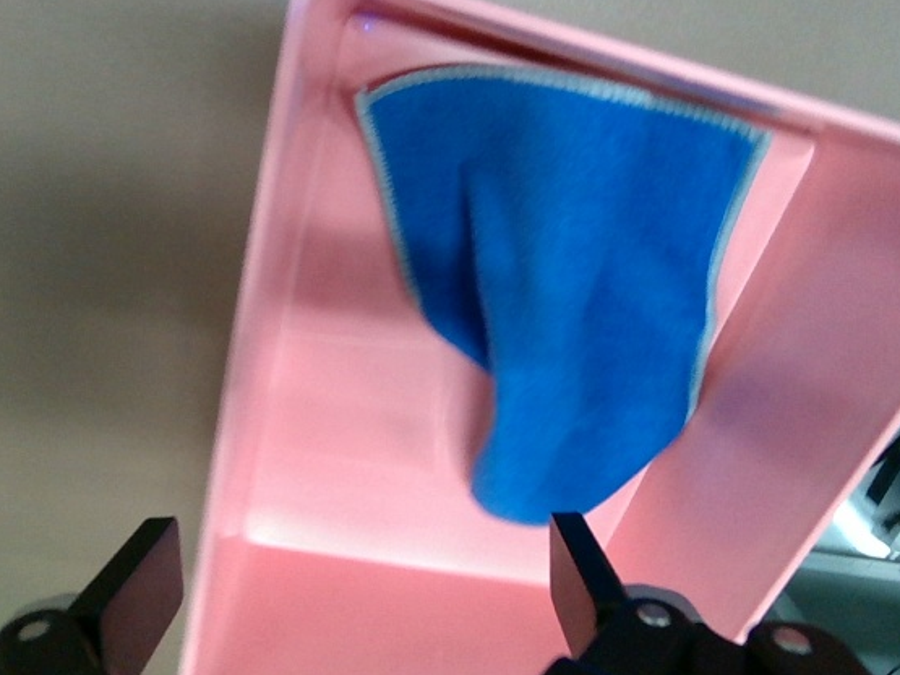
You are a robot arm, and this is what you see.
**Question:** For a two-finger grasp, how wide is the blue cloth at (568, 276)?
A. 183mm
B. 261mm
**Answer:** A

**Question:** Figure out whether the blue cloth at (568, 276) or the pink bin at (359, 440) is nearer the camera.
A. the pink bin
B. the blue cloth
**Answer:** B

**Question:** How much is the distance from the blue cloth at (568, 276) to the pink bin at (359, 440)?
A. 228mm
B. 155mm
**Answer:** B

